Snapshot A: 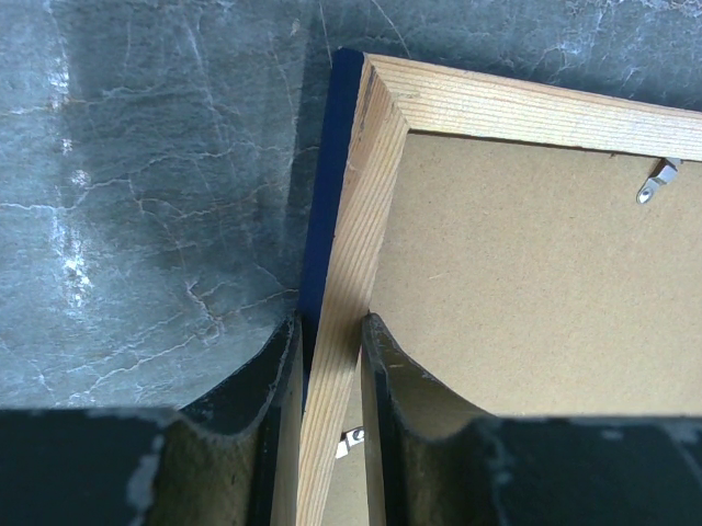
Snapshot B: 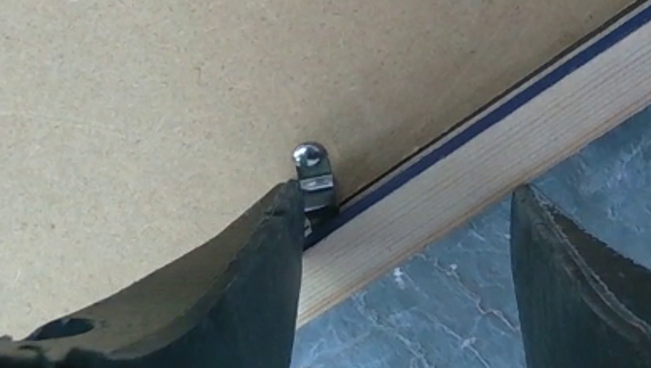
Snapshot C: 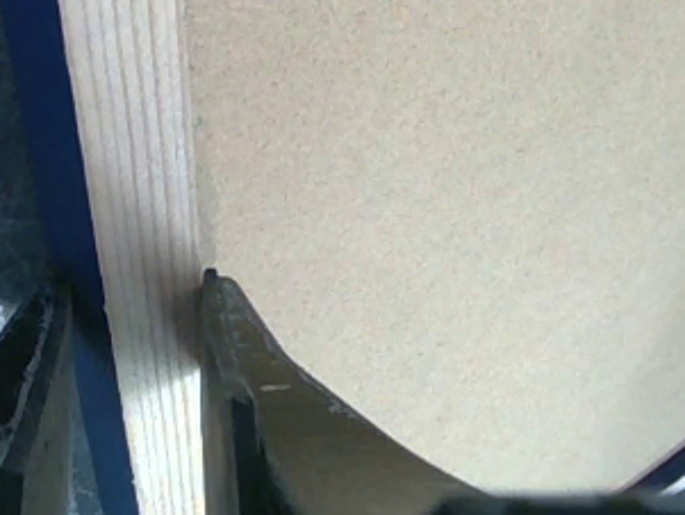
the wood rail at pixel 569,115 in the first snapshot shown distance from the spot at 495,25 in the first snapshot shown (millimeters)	33
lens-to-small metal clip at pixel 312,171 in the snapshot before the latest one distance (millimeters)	153
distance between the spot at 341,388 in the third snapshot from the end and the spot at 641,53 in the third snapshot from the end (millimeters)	150
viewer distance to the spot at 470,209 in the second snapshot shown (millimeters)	144
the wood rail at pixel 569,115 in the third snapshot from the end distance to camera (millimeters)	134
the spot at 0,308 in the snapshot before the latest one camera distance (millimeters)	176
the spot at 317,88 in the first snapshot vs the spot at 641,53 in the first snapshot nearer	spot at 317,88 in the first snapshot
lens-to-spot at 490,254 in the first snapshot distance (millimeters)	160
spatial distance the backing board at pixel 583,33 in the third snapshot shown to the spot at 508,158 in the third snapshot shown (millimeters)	26
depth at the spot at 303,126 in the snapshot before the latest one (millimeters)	150
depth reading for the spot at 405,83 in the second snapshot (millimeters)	143
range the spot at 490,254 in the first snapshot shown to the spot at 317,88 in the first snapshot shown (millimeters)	79
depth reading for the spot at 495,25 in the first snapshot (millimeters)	133
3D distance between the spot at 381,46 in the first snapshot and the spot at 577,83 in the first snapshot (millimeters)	71
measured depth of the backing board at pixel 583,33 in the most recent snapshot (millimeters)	184
